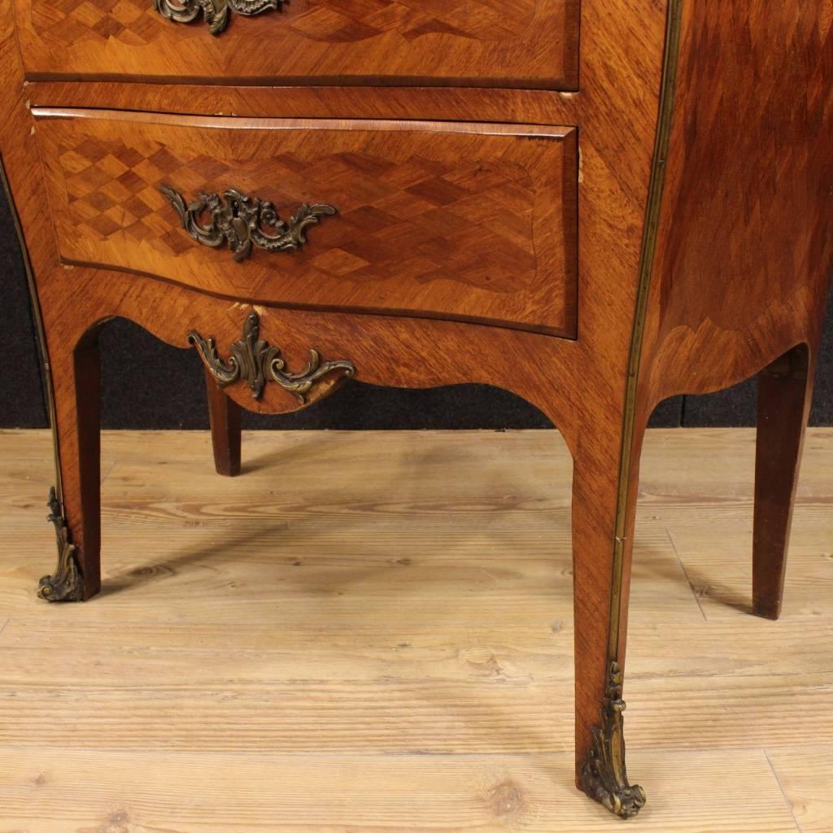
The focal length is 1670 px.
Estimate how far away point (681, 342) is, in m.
1.283
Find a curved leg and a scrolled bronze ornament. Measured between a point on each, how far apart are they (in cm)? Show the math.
Curved leg: pixel (602, 614), depth ~ 128.2 cm
Scrolled bronze ornament: pixel (244, 221), depth ~ 129.5 cm
Gap across the image ~ 40.9 cm
Depth gap = 129.5 - 128.2 = 1.3 cm
Total distance = sqrt(gap across the image**2 + depth gap**2) = sqrt(40.9**2 + 1.3**2) = 40.9 cm
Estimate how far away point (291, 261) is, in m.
1.296
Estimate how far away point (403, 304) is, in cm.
127.4
